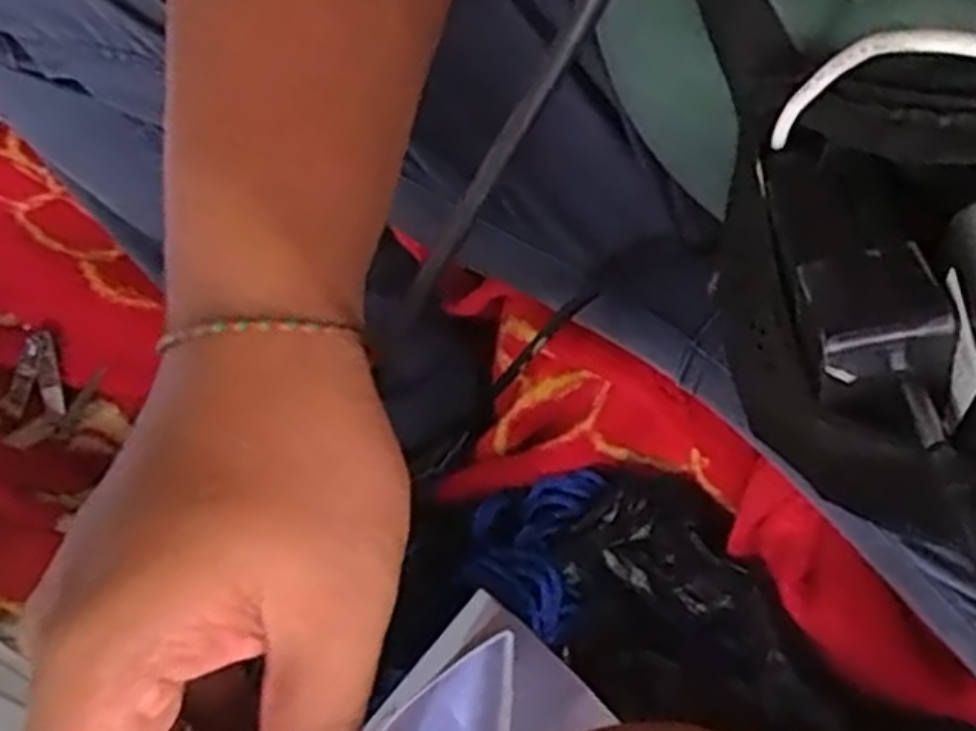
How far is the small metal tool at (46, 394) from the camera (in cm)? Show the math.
Edge pixels: (52, 330), (10, 444)
True size parallel to the image plane ≈ 8.1 cm
Size in the image = √((52 − 10)² + (444 − 330)²) = 121 px
Focal length ≈ 960 px
Depth = focal length × true size / size in the image = 960 × 8.1 / 121 = 64.3 cm
